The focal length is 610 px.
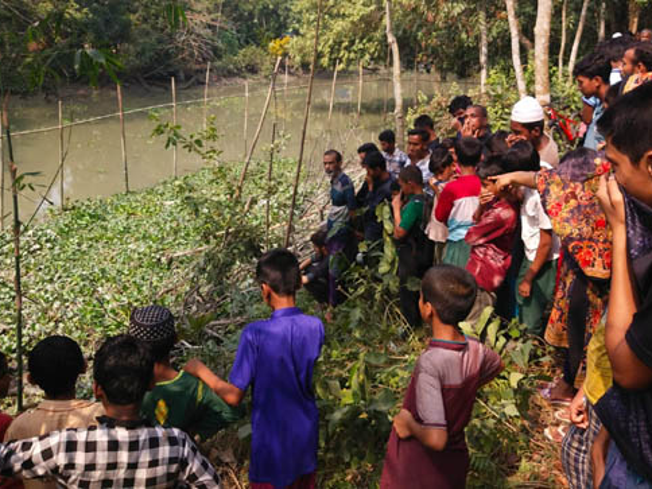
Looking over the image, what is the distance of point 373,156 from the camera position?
463cm

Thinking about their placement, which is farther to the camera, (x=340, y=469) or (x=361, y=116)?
(x=361, y=116)

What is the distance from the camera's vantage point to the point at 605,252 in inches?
100

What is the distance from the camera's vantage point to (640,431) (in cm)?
124

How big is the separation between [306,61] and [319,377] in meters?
22.0

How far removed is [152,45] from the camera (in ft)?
89.9

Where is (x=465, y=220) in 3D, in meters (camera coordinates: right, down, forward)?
(0.87, -0.15, 3.81)

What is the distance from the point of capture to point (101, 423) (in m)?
1.81

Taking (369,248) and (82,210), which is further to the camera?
(82,210)

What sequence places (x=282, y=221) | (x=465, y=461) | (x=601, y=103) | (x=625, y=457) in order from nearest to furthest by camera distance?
1. (x=625, y=457)
2. (x=465, y=461)
3. (x=601, y=103)
4. (x=282, y=221)

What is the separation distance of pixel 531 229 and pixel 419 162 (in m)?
1.87

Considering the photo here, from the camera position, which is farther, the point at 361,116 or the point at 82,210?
the point at 361,116

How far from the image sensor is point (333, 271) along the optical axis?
470 cm

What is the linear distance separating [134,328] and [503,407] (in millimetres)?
1744

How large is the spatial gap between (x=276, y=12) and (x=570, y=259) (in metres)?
42.3

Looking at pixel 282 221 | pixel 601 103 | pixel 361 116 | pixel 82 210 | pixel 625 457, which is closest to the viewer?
pixel 625 457

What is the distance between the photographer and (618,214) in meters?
1.33

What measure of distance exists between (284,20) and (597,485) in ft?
144

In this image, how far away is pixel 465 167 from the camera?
3.86 m

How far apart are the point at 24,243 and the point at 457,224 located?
23.3 ft

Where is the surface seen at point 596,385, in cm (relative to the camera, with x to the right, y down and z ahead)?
(70, 37, 157)

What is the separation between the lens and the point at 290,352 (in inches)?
92.5

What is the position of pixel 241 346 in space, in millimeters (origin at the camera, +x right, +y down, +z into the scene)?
(-321, 391, 2326)
